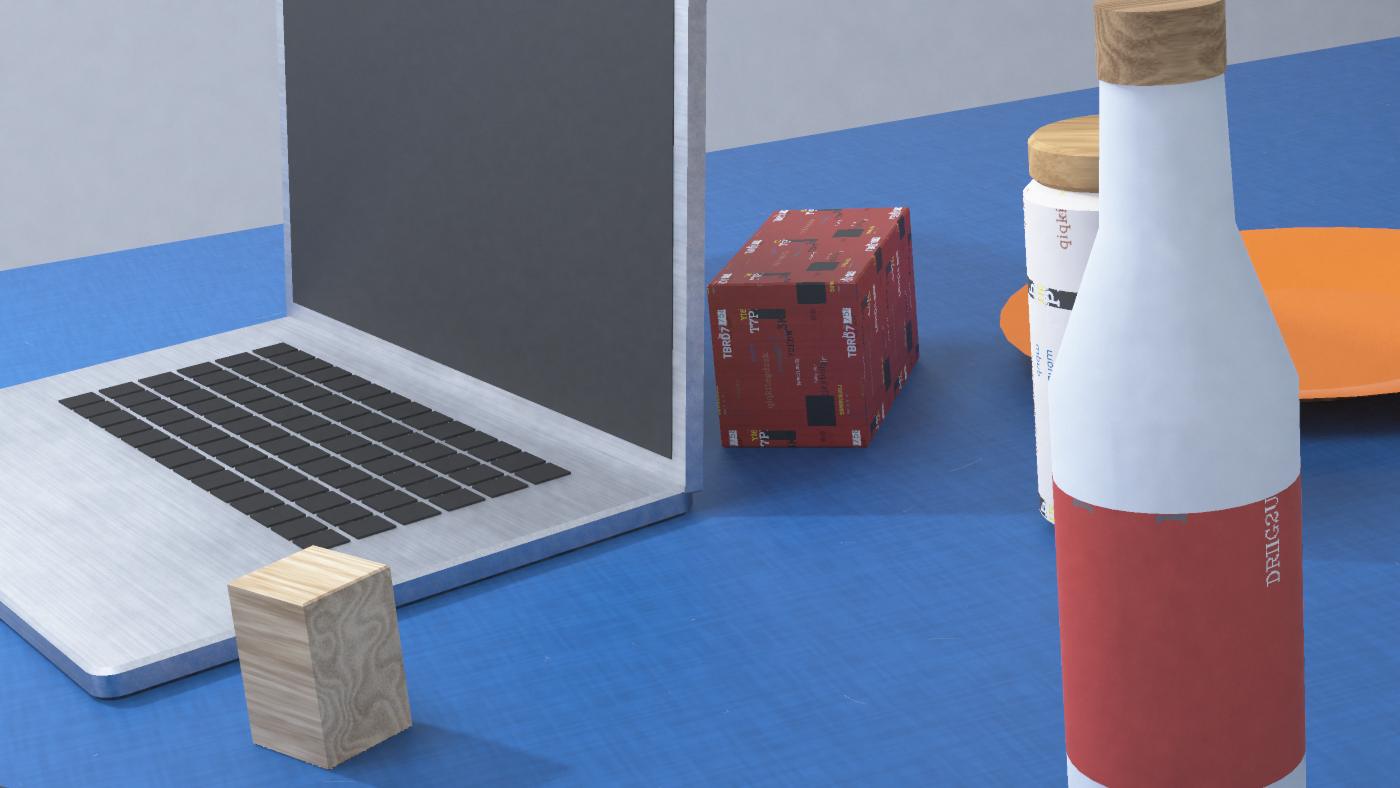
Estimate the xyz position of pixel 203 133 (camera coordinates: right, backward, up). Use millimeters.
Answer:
(-738, -3664, 387)

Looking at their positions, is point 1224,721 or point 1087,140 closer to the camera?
point 1224,721

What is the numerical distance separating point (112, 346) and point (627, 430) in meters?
0.385

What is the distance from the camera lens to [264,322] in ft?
3.950

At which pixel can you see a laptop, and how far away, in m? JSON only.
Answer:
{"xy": [406, 341], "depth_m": 1.105}

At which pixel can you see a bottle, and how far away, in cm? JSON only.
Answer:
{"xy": [1175, 444], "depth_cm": 57.3}

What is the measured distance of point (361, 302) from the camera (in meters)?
1.139

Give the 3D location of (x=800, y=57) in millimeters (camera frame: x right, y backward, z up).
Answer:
(169, -4137, 565)

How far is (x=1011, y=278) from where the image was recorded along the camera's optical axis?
120.0 cm

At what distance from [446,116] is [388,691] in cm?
35.0

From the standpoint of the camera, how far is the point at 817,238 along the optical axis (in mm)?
1033

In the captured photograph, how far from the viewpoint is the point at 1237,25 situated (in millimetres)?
4581

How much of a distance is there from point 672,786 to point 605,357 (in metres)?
0.275

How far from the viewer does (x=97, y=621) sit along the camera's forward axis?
0.853 meters

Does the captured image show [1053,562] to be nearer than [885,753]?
No

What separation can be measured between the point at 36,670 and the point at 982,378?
41.9cm

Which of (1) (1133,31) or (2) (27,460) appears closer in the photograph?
(1) (1133,31)

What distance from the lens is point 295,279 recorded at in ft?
3.926

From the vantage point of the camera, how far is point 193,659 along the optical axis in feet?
2.715
